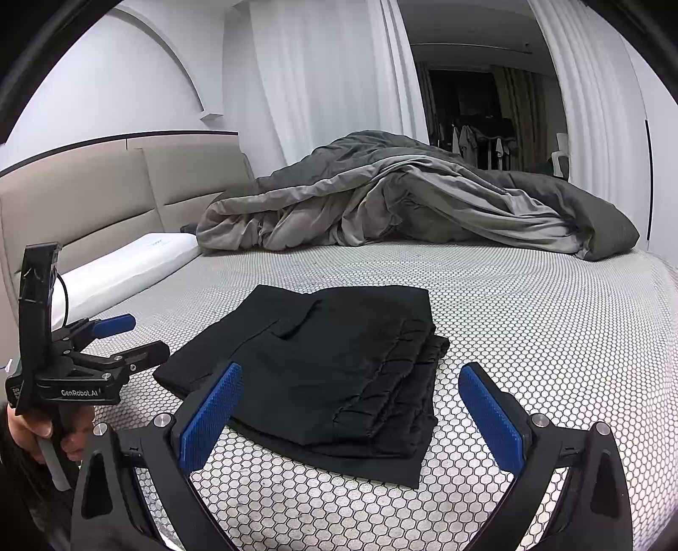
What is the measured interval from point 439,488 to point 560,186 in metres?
0.909

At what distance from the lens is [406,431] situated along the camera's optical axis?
0.525 feet

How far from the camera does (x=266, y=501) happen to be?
0.120 metres

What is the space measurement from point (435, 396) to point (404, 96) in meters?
1.947

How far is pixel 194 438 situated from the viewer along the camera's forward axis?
6.0cm

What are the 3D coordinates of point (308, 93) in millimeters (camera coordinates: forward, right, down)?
(1706, -317, -1602)

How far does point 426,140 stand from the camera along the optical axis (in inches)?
62.56

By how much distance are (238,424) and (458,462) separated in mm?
172

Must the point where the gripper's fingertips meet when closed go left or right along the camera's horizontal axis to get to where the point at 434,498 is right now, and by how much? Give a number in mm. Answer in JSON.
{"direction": "right", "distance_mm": 53}

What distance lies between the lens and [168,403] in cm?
19.7

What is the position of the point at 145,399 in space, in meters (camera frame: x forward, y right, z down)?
(0.196, -0.212, 0.119)

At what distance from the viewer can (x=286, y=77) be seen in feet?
5.465

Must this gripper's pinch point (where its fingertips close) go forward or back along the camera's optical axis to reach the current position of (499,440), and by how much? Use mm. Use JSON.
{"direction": "back", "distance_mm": 65}

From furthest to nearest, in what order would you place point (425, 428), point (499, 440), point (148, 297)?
point (148, 297), point (425, 428), point (499, 440)

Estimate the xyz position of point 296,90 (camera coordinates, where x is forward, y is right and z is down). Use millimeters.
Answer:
(1708, -421, -1649)

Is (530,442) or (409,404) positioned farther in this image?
(409,404)

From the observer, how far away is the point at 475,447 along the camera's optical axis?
0.144m

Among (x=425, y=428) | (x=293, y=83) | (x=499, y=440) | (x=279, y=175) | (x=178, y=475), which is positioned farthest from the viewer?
(x=293, y=83)

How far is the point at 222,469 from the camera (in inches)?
5.51

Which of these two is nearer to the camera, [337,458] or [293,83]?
[337,458]

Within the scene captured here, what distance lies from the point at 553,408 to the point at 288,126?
2.358 meters

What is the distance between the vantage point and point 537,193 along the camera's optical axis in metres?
0.654

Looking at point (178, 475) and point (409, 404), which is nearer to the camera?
point (178, 475)

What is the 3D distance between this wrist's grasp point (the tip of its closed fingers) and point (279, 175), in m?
0.785

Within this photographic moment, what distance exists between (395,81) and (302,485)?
210.1 centimetres

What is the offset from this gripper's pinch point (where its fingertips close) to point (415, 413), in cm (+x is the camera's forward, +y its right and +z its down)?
(4.4, 5.0, 5.8)

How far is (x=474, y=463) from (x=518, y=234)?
2.349ft
